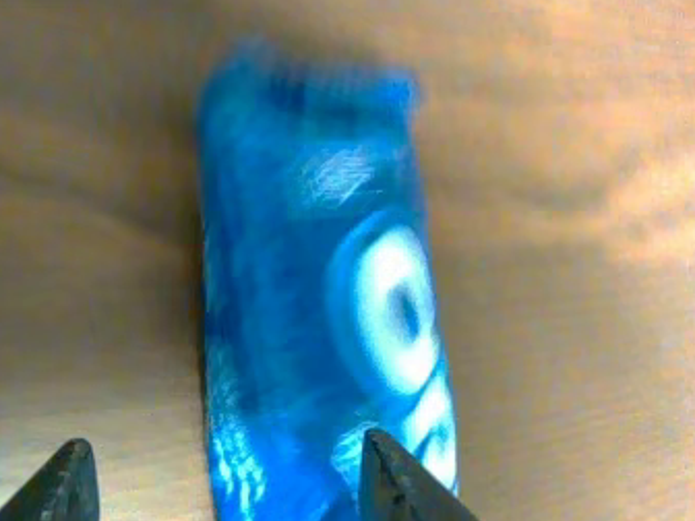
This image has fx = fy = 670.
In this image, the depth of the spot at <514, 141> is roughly 21.5 cm.
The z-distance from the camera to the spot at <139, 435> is 13.2 cm.
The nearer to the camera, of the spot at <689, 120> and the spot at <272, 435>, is the spot at <272, 435>.
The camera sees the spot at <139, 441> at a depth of 13.2 cm.
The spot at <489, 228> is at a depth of 20.6 cm.
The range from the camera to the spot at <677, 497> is 27.0 cm.
